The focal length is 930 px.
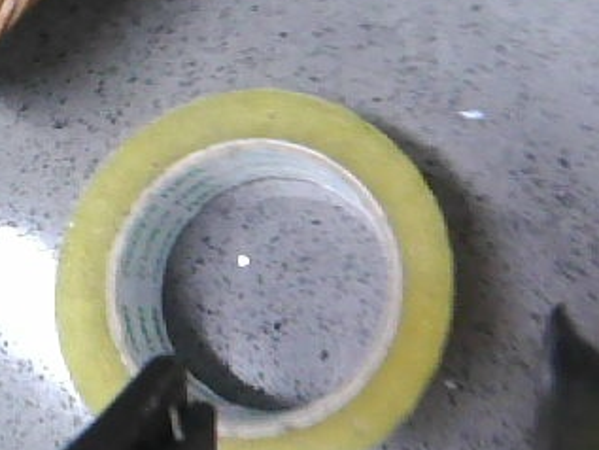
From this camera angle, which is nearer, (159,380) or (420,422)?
(159,380)

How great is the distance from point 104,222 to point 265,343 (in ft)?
0.231

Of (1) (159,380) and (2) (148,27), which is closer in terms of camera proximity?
(1) (159,380)

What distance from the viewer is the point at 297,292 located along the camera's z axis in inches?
12.04

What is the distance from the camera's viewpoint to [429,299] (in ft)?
0.830

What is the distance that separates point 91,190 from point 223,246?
57mm

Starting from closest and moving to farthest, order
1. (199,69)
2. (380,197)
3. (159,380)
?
1. (159,380)
2. (380,197)
3. (199,69)

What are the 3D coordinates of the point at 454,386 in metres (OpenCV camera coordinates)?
(0.049, 0.051, 0.297)

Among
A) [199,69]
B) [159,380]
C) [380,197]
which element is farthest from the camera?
[199,69]

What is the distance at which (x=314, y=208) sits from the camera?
308 mm

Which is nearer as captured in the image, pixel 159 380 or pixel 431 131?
pixel 159 380

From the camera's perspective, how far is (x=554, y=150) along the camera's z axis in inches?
11.88

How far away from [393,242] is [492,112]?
7.5 cm

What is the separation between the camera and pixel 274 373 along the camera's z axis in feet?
0.995

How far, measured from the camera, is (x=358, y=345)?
0.302m

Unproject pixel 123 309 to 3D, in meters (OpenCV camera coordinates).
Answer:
(-0.049, 0.023, 0.266)

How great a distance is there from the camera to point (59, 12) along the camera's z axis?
1.064 feet

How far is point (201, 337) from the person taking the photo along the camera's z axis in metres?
0.307

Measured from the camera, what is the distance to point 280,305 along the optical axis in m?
0.306

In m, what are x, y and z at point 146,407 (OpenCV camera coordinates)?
(-0.016, 0.019, 0.099)

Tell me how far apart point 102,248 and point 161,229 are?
0.030 meters

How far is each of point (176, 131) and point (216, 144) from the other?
0.040 ft

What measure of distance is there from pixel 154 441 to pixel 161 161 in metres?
0.177
